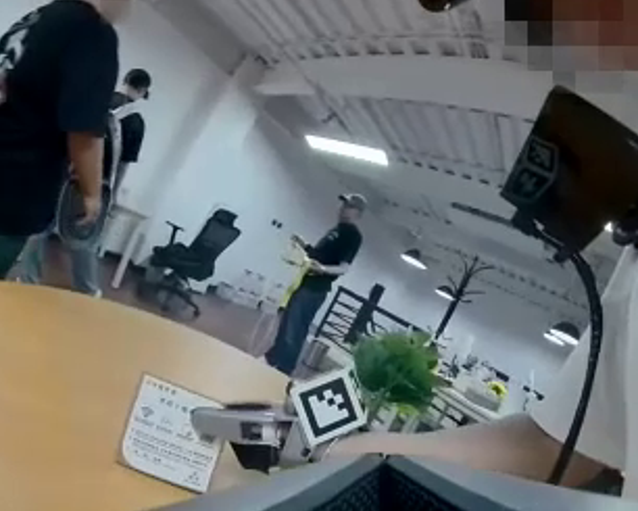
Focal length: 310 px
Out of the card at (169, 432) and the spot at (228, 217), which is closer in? the card at (169, 432)
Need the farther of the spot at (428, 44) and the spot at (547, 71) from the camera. the spot at (428, 44)
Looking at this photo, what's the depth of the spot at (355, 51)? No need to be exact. 2.9 m
